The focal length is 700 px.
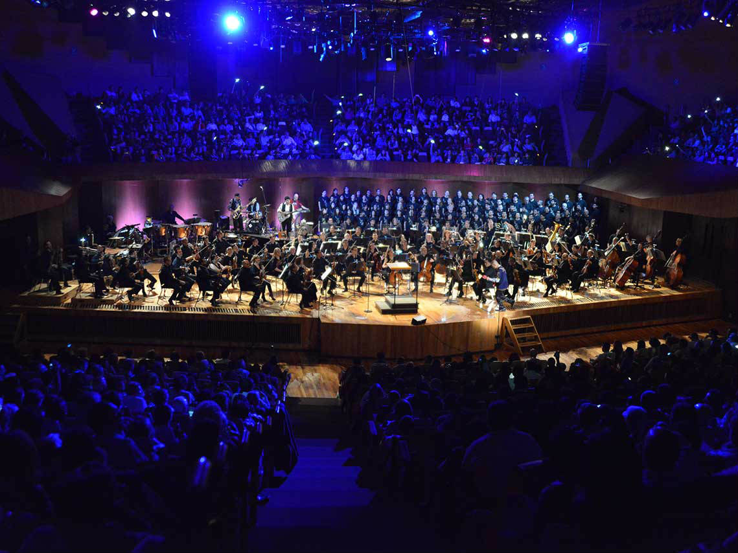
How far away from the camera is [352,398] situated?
9.09 m

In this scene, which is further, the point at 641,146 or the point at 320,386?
the point at 641,146

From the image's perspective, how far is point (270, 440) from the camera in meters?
6.18

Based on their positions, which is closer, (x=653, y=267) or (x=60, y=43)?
(x=653, y=267)

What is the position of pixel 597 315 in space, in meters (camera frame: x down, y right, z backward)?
(0.86, 5.05, -15.52)

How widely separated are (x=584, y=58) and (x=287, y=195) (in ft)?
35.4

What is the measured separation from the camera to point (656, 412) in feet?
18.0

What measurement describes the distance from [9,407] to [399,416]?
3.14 meters

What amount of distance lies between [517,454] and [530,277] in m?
14.3

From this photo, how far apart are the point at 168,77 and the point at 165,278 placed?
11681mm

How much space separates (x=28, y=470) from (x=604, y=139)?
2233 centimetres

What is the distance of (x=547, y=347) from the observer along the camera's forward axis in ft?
48.0

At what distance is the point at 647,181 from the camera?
729 inches

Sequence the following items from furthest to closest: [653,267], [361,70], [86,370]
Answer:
[361,70]
[653,267]
[86,370]

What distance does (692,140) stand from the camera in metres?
19.0

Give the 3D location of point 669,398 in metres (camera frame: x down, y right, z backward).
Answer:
(1.06, 2.61, -6.10)

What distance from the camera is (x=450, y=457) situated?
170 inches

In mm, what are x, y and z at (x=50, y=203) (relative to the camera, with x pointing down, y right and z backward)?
(-1573, -6806, -15044)

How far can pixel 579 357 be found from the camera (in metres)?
14.1

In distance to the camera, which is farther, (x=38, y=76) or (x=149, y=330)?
(x=38, y=76)

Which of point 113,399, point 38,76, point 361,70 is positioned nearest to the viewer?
point 113,399

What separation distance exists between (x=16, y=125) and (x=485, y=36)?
527 inches

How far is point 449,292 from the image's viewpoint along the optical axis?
1534 centimetres
